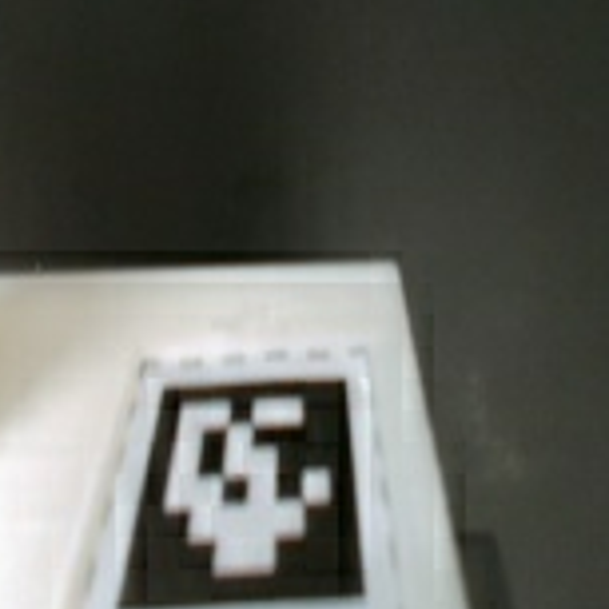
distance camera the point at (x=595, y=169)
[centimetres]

13.4 centimetres

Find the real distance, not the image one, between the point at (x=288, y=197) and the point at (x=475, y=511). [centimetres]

6.5 centimetres

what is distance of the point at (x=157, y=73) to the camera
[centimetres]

12.5 centimetres

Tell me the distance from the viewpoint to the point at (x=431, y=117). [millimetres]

130 millimetres

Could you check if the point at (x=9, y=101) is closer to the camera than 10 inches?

yes

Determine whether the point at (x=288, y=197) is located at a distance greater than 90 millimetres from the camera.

yes

